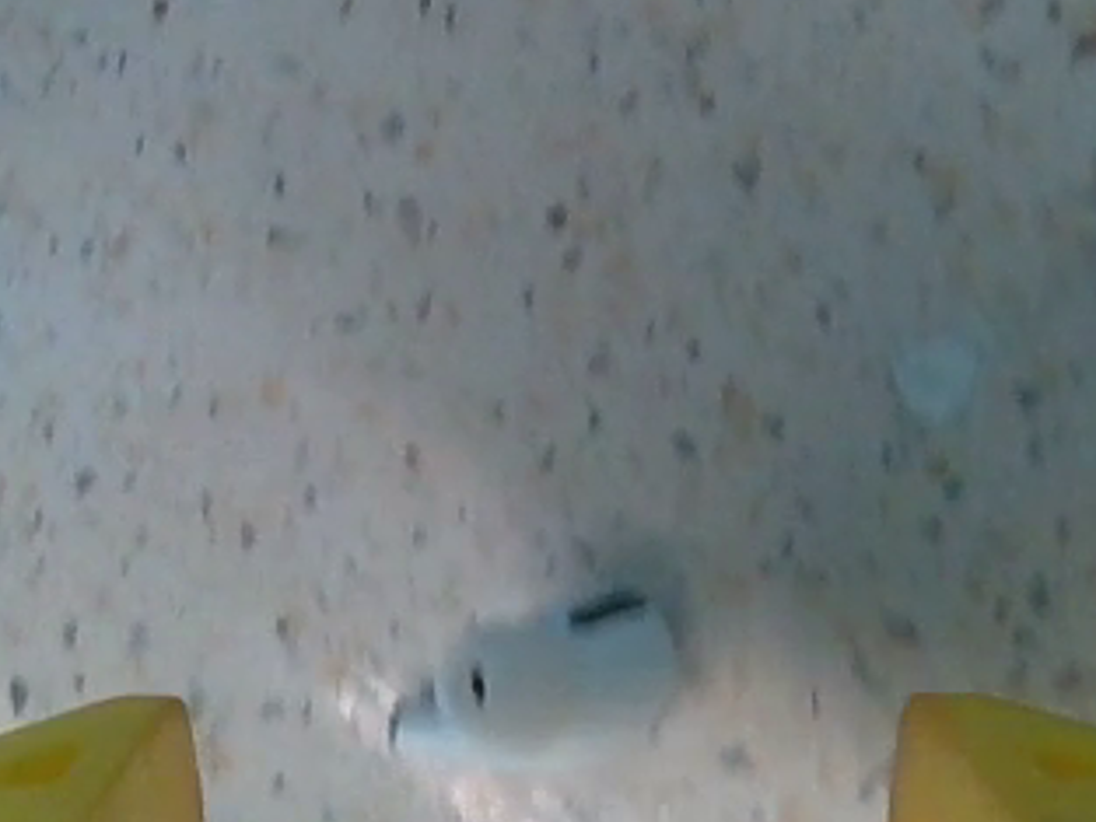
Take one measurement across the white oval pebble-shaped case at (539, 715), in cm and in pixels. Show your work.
Physical span ≈ 1.3 cm
Edge pixels: (515, 625), (554, 767)
Apparent span = √((554 − 515)² + (767 − 625)²) = 147 px
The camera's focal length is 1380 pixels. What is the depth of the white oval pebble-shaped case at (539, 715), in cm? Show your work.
Distance = focal length × physical span / apparent span = 1380 × 1.3 / 147 = 12.2 cm
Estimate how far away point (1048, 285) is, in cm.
12.0
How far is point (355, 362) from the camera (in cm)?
14.9
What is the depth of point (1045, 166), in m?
0.120
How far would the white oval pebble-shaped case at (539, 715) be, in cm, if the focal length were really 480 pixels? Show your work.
Distance = focal length × physical span / apparent span = 480 × 1.3 / 147 = 4.2 cm
